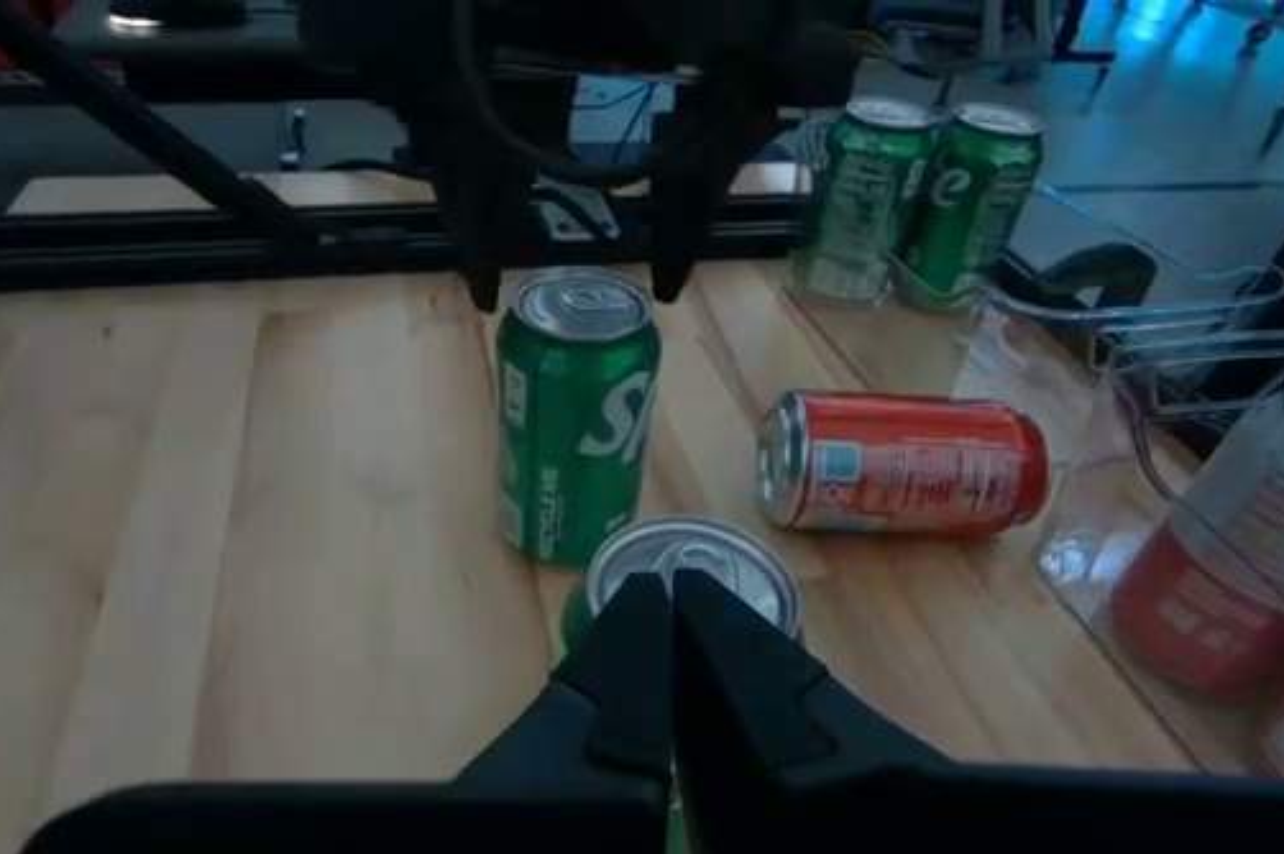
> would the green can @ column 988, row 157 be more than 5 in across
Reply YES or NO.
NO
